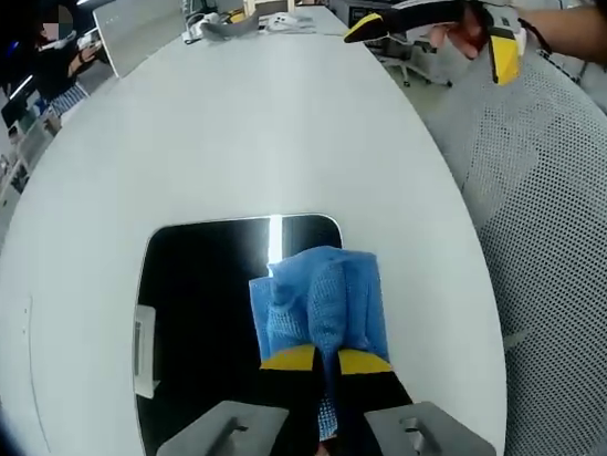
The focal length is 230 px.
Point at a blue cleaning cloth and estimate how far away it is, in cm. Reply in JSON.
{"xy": [318, 300], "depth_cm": 11.5}
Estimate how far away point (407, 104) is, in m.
0.242
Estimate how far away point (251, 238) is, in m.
0.162
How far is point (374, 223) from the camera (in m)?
0.170
